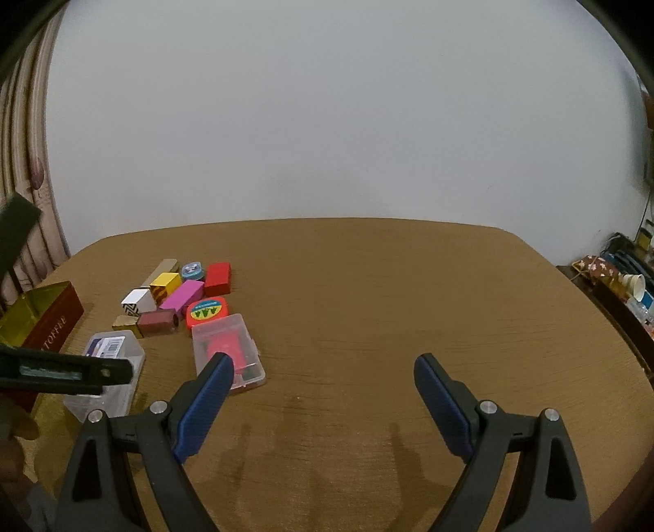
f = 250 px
<question>Depth-wise, which is further back, point [272, 344] or point [201, 132]?</question>
<answer>point [201, 132]</answer>
<question>Give me the range from the camera to point [507, 282]. [cm] Just the number.</question>
<answer>28.7</answer>
<question>Relative to the camera, is point [195, 392] nearer than point [374, 284]? Return a boolean.</question>
<answer>True</answer>
<question>Nearer to camera: point [449, 128], or point [166, 195]?</question>
<answer>point [449, 128]</answer>
<question>Estimate the true distance between point [374, 284] and point [507, 282]. [cm] Just the number.</question>
<answer>19.5</answer>
